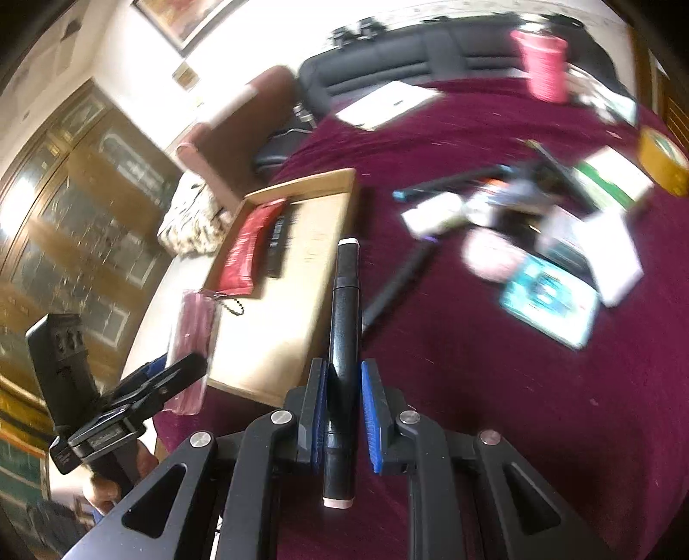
- true distance the spot at (235, 272) to the spot at (547, 391): 37.6 centimeters.
- measured distance the spot at (386, 393) to the spot at (204, 199): 167.8 centimeters.
- the spot at (213, 135) z distance from camera: 104.3 centimeters.
- the spot at (204, 199) vs the spot at (533, 405) closest: The spot at (533, 405).
- the spot at (213, 135)–the spot at (533, 405) distance: 148.9 centimeters.
- depth reading for the spot at (167, 103): 169.6 centimeters.
- the spot at (386, 393) camera depth: 9.4 centimeters.
- the spot at (235, 272) distance from viewpoint: 34.2 centimeters.
